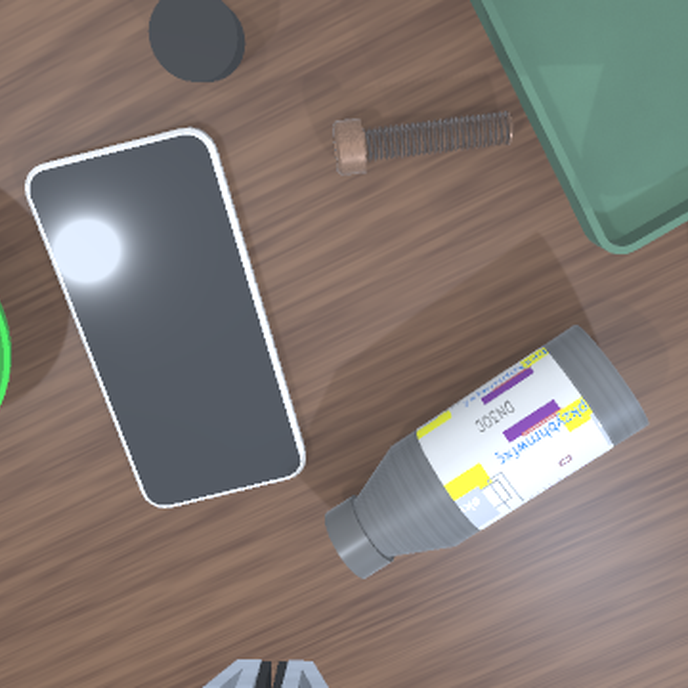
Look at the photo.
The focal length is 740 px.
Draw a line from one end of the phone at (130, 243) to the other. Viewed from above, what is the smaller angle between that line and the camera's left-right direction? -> approximately 76°
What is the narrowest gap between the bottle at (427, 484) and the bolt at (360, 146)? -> approximately 7.1 cm
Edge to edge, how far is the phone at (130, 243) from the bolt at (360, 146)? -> approximately 4.0 cm
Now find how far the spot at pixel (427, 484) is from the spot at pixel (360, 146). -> approximately 12.2 cm
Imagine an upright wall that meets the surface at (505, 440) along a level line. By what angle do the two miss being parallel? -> approximately 58°
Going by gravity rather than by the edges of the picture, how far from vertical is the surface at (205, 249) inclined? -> approximately 90°
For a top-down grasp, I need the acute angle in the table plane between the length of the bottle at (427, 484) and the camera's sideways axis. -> approximately 36°
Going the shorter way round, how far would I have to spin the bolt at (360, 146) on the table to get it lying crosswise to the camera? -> approximately 7°
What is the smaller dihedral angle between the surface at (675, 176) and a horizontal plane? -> approximately 0°
